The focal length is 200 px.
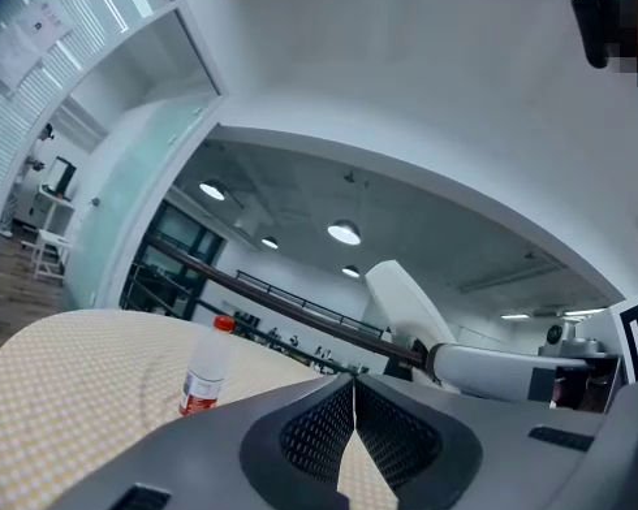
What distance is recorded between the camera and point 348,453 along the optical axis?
31.5 centimetres

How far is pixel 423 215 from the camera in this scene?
3476 millimetres

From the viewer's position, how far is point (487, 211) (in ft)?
3.69

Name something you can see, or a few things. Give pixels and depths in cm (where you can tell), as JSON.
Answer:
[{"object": "handset", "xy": [598, 30]}, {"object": "bottle", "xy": [205, 371], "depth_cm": 26.7}]

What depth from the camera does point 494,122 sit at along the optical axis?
1.18 m

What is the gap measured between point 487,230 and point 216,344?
13.863 ft

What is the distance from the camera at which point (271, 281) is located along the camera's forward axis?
20.498 ft

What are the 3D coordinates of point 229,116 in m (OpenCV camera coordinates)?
(-0.880, -1.323, 1.672)

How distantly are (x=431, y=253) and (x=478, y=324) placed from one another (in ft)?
10.73

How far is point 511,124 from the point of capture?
114.9 centimetres

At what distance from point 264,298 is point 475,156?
1779 millimetres

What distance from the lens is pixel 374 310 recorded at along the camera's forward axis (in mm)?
5723

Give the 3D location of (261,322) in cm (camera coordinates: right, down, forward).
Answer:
(-200.9, 222.9, 643.2)

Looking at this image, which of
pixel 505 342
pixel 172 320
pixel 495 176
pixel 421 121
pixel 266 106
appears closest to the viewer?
pixel 172 320

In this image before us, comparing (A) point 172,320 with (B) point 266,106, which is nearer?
(A) point 172,320

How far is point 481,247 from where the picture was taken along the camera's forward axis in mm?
3348

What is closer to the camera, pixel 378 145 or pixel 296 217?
pixel 378 145

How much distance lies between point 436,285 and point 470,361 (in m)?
6.89
